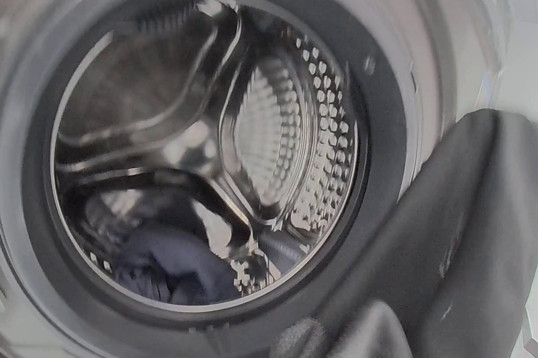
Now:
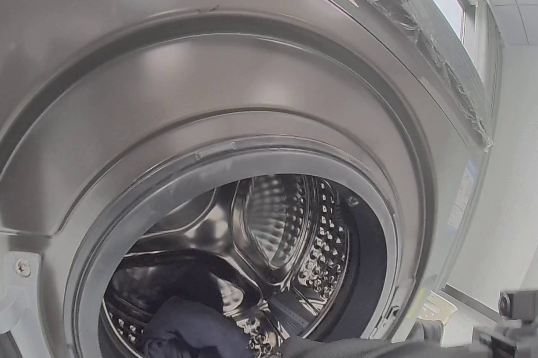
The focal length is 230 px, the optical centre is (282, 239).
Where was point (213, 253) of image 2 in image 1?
[198, 175]
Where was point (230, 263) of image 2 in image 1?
[217, 191]
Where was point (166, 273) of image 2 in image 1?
[146, 202]
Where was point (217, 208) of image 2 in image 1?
[204, 124]
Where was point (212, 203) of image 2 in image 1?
[198, 115]
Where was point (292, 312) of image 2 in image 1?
[286, 248]
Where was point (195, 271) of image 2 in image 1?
[177, 197]
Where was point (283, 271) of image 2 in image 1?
[276, 208]
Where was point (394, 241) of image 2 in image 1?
[415, 127]
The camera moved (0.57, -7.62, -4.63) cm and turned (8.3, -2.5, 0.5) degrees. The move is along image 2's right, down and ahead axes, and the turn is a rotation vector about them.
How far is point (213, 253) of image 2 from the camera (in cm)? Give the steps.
In image 1: (198, 175)
Lens distortion: small
Without the rotation = (198, 175) rotated by (-8.3, 2.5, -0.5) degrees = (211, 211)
Shift in y = 211 − 253 = -42 px
Pixels from centre = 211 − 239 = -28 px
Depth = (focal length × move down − pixels from centre × move ahead) ÷ shift = (230 × (-7.62) − (-28) × (-4.63)) ÷ (-42) = (-1752.6 − 129.64) ÷ (-42) = -1882.24 ÷ (-42) = 44.8 cm
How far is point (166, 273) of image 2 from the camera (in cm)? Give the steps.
In image 1: (146, 202)
Lens distortion: too large to triangulate
Depth ≈ 42.2 cm
